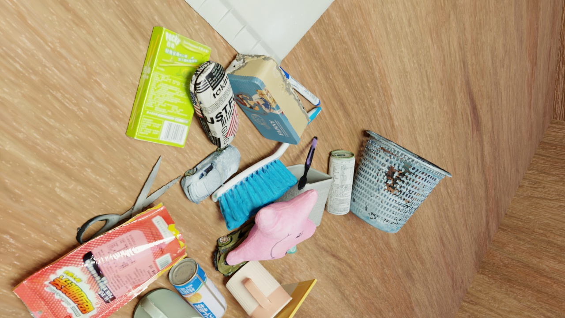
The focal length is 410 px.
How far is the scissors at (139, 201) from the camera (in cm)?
60.3
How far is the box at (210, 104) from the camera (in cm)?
62.0
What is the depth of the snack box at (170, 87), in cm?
58.1
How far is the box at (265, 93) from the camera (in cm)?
69.1
